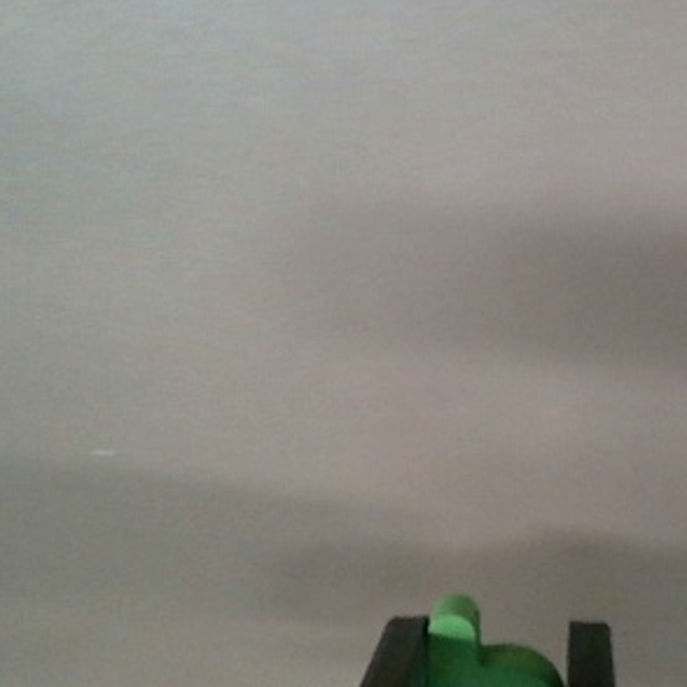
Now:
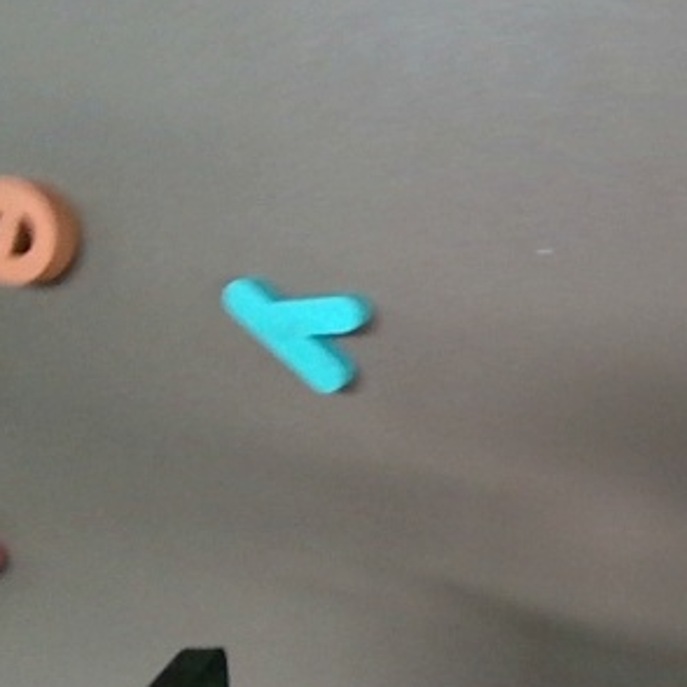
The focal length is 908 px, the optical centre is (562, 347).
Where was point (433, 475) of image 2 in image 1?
[48, 680]
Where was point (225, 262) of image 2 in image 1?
out of view
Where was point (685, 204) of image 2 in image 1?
[232, 392]
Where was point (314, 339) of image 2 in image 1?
out of view
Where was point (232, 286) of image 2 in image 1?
out of view
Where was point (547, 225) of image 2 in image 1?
[100, 430]
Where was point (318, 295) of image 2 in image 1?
out of view
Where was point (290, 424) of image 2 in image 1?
out of view
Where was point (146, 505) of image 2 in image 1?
out of view
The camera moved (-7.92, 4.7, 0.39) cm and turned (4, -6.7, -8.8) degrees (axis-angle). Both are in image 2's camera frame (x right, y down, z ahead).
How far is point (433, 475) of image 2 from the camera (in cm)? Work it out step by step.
Match in image 1: (48, 680)
Lens distortion: small
Corrected for the turn = (48, 680) rotated by (-4, 6.7, 8.8) degrees = (122, 658)
Shift in x = 122 − 433 = -311 px
Pixels from centre = 122 − 562 = -440 px
Depth = (focal length × move right − pixels from centre × move ahead) / shift = (908 × (-7.92) − (-440) × 0.39) / (-311) = (-7191.36 − (-171.6)) / (-311) = -7019.76 / (-311) = 22.6 cm
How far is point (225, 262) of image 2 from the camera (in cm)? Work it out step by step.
Match in image 1: out of view, so can't triangulate
Depth by eye ≈ 21.8 cm
